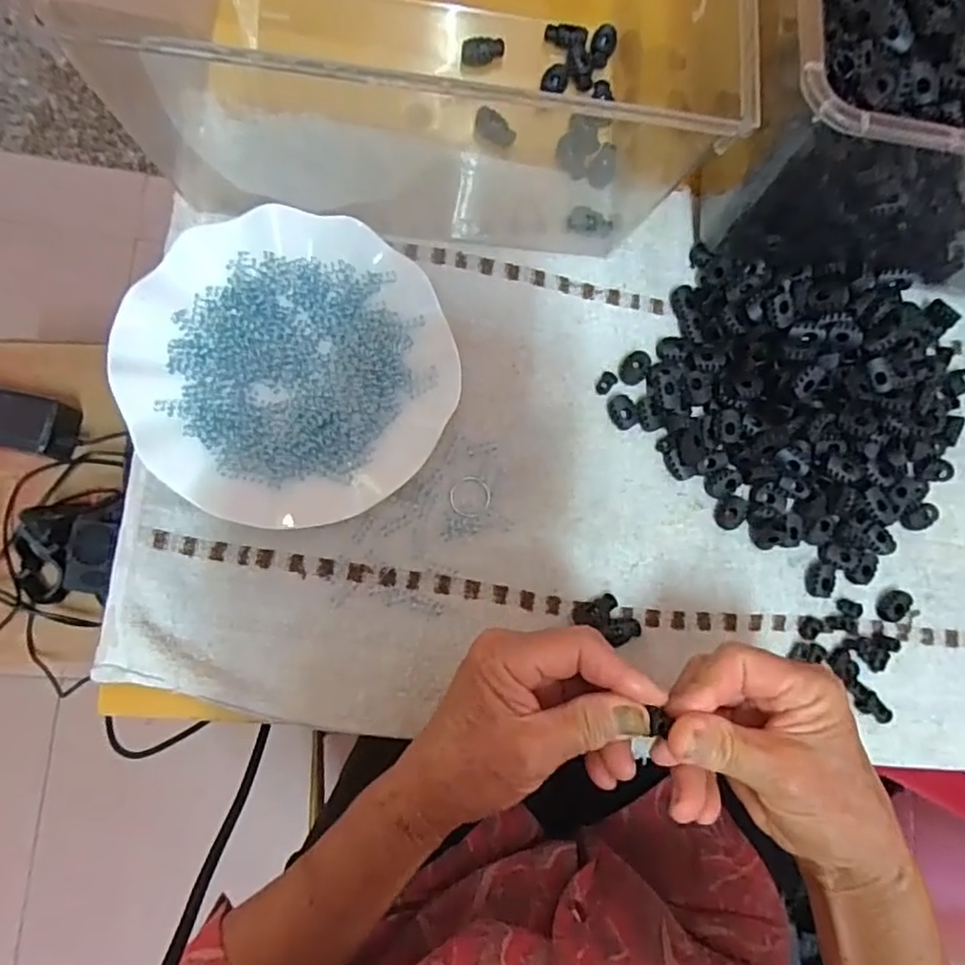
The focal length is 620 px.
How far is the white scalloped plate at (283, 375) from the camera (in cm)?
36.6
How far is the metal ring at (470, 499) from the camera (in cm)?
37.8
